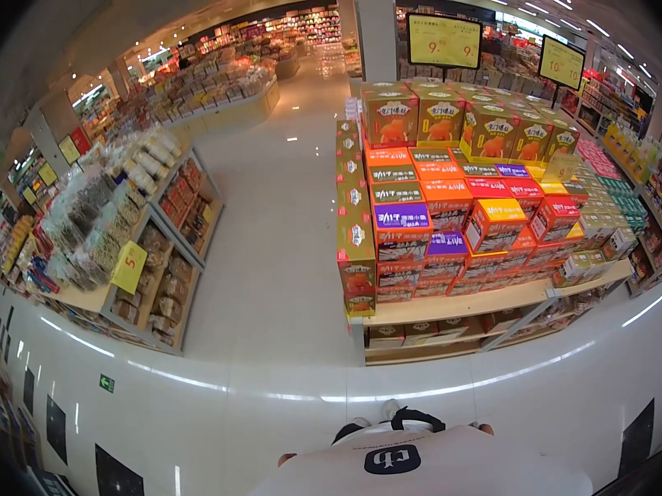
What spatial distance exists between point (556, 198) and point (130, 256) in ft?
6.532

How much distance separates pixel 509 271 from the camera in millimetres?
658

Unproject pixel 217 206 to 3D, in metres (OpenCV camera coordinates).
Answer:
(-1.163, -0.421, 2.387)

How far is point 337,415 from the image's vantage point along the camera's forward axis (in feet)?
4.173

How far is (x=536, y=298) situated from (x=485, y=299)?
10.05 inches

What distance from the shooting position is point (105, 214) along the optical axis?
1062mm

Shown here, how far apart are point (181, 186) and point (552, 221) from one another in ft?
7.208

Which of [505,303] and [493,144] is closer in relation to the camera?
[493,144]

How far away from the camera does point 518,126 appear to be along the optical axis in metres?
0.483

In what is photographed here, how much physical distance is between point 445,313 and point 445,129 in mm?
557

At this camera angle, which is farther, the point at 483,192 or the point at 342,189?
the point at 342,189

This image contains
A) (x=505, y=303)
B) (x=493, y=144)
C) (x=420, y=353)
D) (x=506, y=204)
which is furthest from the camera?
(x=420, y=353)

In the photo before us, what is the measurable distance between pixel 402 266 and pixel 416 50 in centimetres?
77.0

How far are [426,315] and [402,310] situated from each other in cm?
8.3

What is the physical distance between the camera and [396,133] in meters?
0.629

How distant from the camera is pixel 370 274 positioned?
575 mm

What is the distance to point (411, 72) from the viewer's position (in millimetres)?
3115

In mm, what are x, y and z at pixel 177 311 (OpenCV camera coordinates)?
(-1179, 491, 1654)

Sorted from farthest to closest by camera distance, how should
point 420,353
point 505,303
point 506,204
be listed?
point 420,353, point 505,303, point 506,204

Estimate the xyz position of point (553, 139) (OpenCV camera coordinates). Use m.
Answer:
(0.663, -0.324, 0.483)

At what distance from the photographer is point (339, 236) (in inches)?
22.69

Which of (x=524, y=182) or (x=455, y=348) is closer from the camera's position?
(x=524, y=182)

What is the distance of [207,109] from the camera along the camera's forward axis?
3.396m
